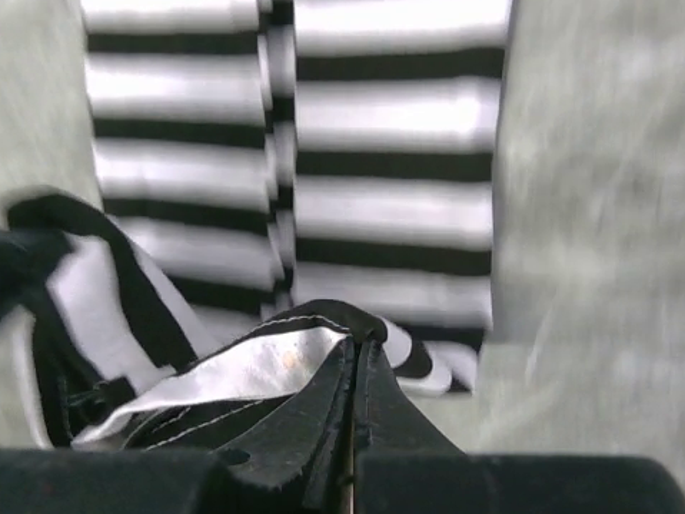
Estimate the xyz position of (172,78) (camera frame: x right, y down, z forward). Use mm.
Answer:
(-78, -82, 268)

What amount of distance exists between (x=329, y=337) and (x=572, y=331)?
4.75 inches

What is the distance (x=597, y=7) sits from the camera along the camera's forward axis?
0.196m

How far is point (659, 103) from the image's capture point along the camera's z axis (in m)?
0.195

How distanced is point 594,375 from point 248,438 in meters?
0.184

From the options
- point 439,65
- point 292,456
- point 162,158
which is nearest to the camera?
point 292,456

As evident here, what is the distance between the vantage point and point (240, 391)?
152mm

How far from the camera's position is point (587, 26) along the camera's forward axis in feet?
0.652

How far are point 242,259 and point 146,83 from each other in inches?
3.69

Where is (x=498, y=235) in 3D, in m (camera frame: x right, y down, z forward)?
(0.064, -0.009, 0.226)

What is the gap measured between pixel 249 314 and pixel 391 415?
19.8 centimetres

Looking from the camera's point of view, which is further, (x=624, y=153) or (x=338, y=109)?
(x=338, y=109)

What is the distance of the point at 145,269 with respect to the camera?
0.192 metres

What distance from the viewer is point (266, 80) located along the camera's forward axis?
251 mm

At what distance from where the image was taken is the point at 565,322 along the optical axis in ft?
0.732

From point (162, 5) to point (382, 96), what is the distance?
112 millimetres

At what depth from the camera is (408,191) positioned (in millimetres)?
237

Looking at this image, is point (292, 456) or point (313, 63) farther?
point (313, 63)

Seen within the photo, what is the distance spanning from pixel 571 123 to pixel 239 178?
0.146m

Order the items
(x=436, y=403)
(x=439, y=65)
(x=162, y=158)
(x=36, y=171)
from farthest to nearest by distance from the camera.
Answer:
(x=36, y=171) > (x=162, y=158) > (x=436, y=403) > (x=439, y=65)

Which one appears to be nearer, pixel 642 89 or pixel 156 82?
pixel 642 89

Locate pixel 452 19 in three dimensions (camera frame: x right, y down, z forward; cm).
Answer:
(4.2, -9.0, 21.6)

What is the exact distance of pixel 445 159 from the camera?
0.749ft
